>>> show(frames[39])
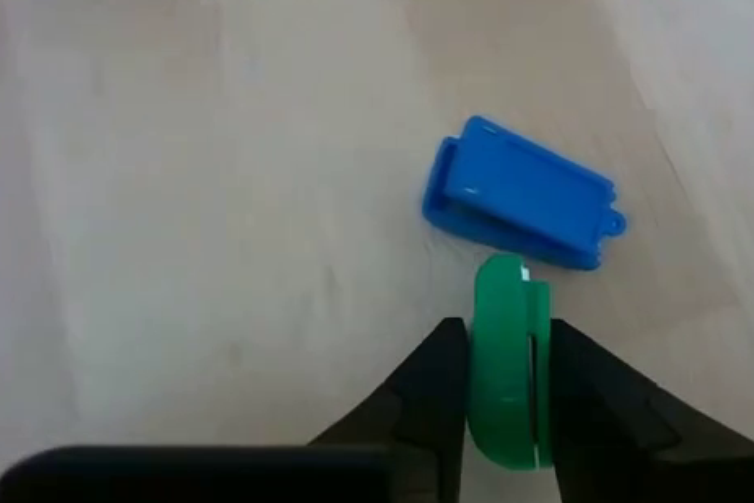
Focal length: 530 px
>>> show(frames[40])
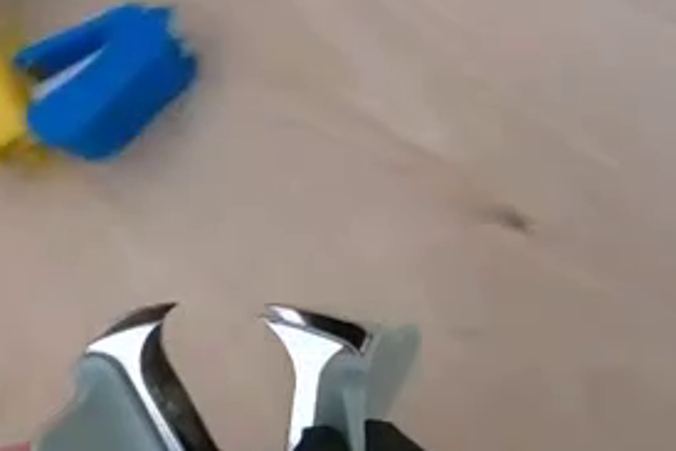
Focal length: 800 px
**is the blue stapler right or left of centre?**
left

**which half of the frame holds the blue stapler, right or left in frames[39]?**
right

